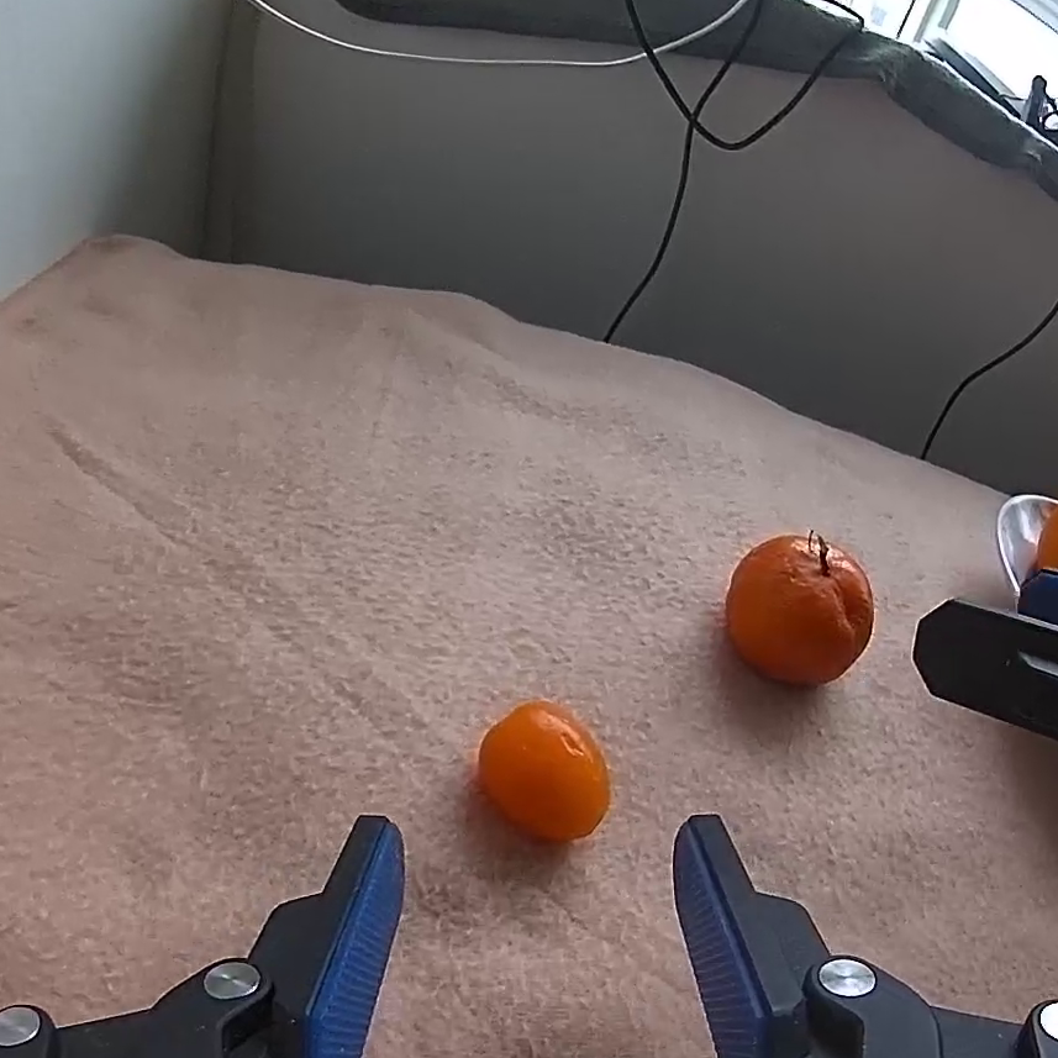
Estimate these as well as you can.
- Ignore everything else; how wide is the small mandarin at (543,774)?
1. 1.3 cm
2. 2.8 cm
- 2
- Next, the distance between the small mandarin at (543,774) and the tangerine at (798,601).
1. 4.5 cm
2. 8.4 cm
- 2
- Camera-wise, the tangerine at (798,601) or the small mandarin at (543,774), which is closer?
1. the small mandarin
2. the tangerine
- 1
